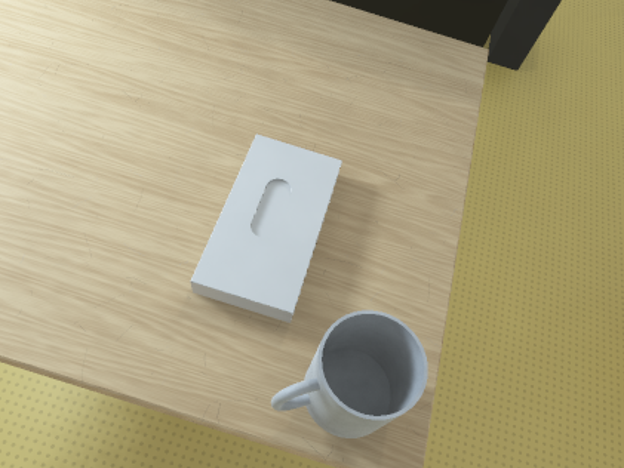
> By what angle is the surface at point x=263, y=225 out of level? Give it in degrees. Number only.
1
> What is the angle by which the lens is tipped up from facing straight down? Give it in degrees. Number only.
32
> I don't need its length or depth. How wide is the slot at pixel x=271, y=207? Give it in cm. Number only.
2.9
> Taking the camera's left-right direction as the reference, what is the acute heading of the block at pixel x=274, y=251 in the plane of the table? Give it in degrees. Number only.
74
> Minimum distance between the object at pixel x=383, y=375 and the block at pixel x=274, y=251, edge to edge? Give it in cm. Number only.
4.4
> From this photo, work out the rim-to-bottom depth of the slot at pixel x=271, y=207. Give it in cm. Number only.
0.4
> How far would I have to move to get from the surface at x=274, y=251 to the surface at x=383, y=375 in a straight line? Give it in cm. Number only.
16.5
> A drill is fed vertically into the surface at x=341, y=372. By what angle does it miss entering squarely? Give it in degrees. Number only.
0
